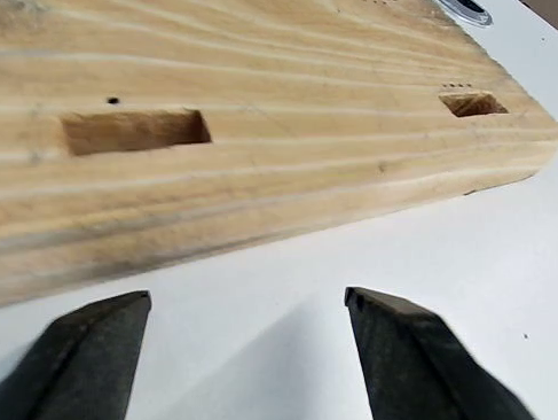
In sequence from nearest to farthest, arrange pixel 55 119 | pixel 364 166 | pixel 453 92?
pixel 55 119, pixel 364 166, pixel 453 92

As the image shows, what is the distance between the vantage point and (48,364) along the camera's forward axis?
0.184ft

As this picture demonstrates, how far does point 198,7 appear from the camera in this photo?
155 millimetres

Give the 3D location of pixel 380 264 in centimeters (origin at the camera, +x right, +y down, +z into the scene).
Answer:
(4.3, 2.3, 14.7)

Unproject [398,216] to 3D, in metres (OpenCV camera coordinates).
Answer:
(0.057, 0.004, 0.170)

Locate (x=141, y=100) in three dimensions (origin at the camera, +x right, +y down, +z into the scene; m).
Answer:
(-0.042, -0.033, 0.111)

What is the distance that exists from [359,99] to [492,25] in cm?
28.1

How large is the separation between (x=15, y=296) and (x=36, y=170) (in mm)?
36

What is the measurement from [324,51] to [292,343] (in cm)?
13.3

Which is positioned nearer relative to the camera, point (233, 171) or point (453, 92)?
point (233, 171)

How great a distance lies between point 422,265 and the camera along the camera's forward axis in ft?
0.506

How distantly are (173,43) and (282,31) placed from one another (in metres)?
0.056

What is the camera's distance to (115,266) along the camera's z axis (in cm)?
10.1

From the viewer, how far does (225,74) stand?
5.29 inches

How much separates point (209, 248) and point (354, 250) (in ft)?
0.209

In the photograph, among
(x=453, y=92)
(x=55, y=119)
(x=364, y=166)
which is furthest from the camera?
(x=453, y=92)

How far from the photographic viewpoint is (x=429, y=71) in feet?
0.652

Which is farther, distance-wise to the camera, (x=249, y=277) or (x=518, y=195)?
(x=518, y=195)

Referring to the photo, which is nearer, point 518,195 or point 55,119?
point 55,119

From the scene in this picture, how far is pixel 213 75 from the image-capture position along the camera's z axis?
13.2 cm

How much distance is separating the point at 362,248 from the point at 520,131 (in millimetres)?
111

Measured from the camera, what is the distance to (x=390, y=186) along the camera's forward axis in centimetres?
14.3

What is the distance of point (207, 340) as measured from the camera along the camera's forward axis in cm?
10.4
